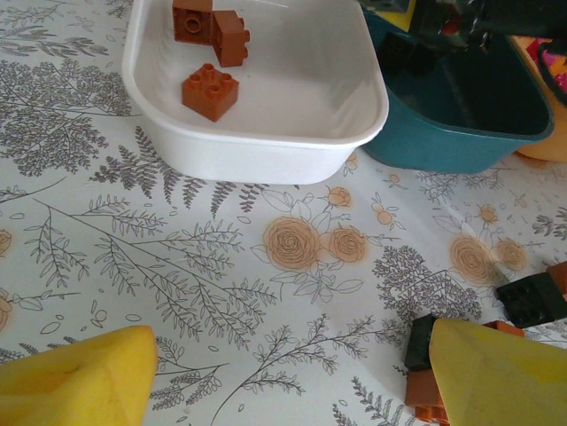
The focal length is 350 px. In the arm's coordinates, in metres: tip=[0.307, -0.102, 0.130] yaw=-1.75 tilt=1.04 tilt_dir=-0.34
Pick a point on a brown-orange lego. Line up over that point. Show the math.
Brown-orange lego: at (209, 92)
Going straight down, the gripper lands at: (237, 385)
Offset right in the image ≈ -0.038 m
Offset up in the image ≈ 0.188 m
Image right, in the arm's axes = (cos(yaw), sin(yaw)) = (cos(-1.75), sin(-1.75)) = (-0.178, -0.984)
Image up, in the arm's axes = (-sin(yaw), cos(yaw)) = (0.984, -0.178)
Move = offset right · image right + offset up · image up = -0.038 · (-0.178, -0.984) + 0.188 · (0.984, -0.178) = (0.192, 0.004) m
Goal = tip + move = (0.307, -0.102) + (0.192, 0.004) = (0.499, -0.098) m
Distance to move = √(0.192² + 0.004²) = 0.192 m
Lined up before moving (within 0.02 m)? 0.192 ≥ 0.02, so no
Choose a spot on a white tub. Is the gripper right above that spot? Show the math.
White tub: at (312, 102)
Going straight down, the gripper lands at: (237, 385)
Offset right in the image ≈ 0.047 m
Offset up in the image ≈ 0.221 m
Image right, in the arm's axes = (cos(yaw), sin(yaw)) = (cos(-1.75), sin(-1.75)) = (-0.178, -0.984)
Image up, in the arm's axes = (-sin(yaw), cos(yaw)) = (0.984, -0.178)
Move = offset right · image right + offset up · image up = 0.047 · (-0.178, -0.984) + 0.221 · (0.984, -0.178) = (0.209, -0.086) m
Goal = tip + move = (0.307, -0.102) + (0.209, -0.086) = (0.516, -0.188) m
Distance to move = √(0.209² + (-0.086)²) = 0.226 m
Lined up (within 0.02 m)? 0.226 ≥ 0.02, so no
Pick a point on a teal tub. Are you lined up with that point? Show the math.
Teal tub: at (459, 117)
Going straight down, the gripper lands at: (237, 385)
Offset right in the image ≈ 0.207 m
Offset up in the image ≈ 0.248 m
Image right, in the arm's axes = (cos(yaw), sin(yaw)) = (cos(-1.75), sin(-1.75)) = (-0.178, -0.984)
Image up, in the arm's axes = (-sin(yaw), cos(yaw)) = (0.984, -0.178)
Move = offset right · image right + offset up · image up = 0.207 · (-0.178, -0.984) + 0.248 · (0.984, -0.178) = (0.207, -0.248) m
Goal = tip + move = (0.307, -0.102) + (0.207, -0.248) = (0.514, -0.350) m
Distance to move = √(0.207² + (-0.248)²) = 0.323 m
Lined up (within 0.02 m)? 0.323 ≥ 0.02, so no
